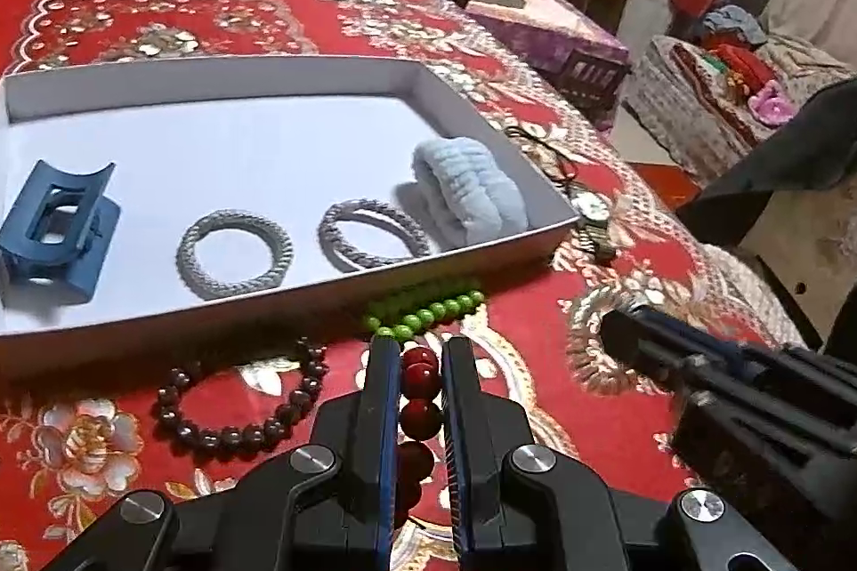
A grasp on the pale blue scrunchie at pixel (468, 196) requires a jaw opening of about 2.1 inches.
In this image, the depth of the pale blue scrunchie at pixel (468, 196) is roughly 13.0 inches.
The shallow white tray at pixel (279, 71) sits 15.7 inches from the camera.
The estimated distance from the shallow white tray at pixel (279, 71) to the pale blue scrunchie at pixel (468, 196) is 7.1 inches.
